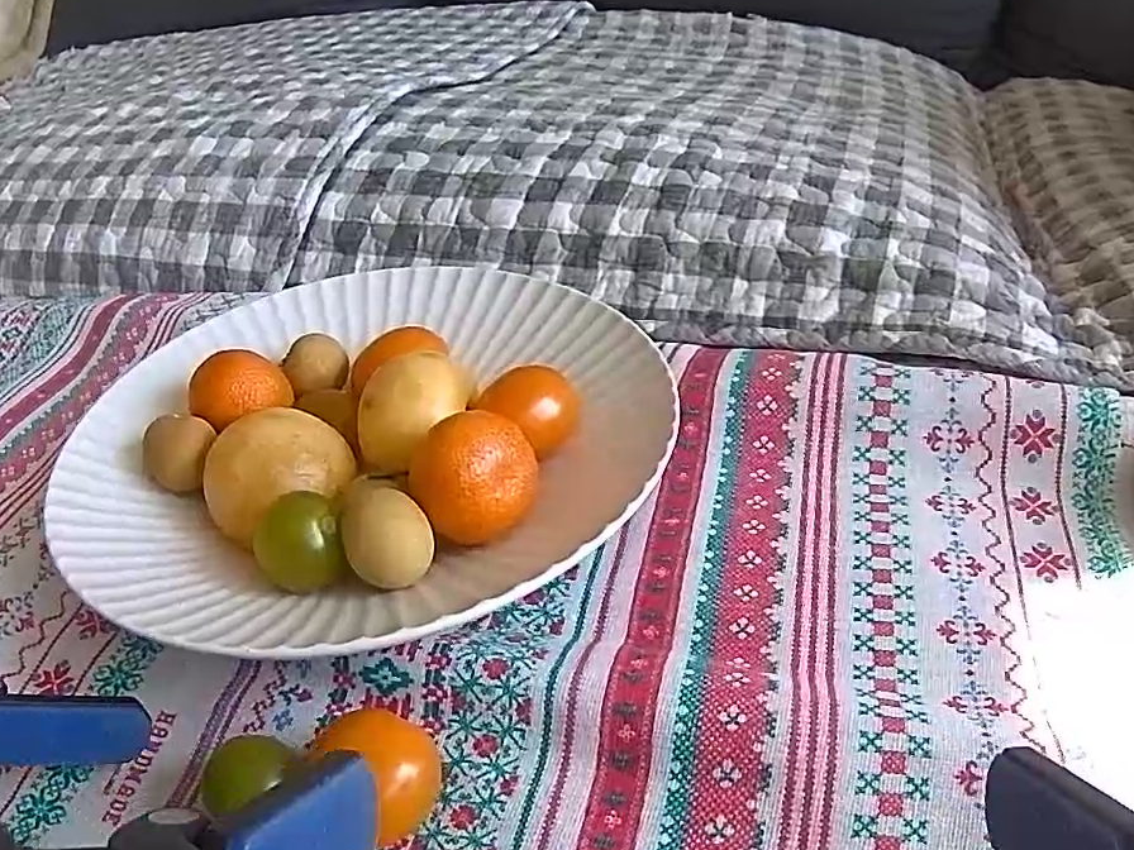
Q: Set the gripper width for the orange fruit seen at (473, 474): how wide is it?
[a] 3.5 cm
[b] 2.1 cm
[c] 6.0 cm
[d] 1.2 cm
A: [a] 3.5 cm
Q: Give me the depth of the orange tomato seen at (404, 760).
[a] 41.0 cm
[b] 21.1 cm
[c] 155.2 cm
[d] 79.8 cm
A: [b] 21.1 cm
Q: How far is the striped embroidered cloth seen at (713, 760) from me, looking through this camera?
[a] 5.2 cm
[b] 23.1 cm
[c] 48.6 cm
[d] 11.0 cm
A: [b] 23.1 cm
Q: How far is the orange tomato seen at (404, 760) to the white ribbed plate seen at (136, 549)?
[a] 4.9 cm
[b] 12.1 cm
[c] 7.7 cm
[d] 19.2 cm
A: [b] 12.1 cm
